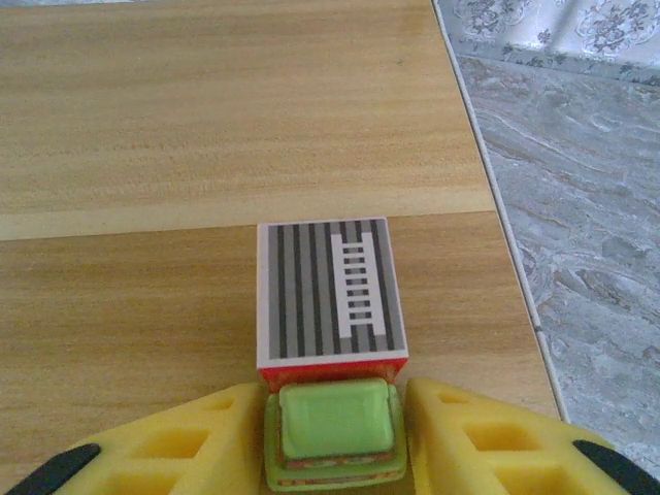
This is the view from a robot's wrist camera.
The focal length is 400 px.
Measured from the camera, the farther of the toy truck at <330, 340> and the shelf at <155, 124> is the shelf.
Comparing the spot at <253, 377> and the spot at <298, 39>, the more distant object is the spot at <298, 39>.
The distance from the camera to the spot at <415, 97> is 0.15 m.
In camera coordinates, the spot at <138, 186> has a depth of 0.13 m.
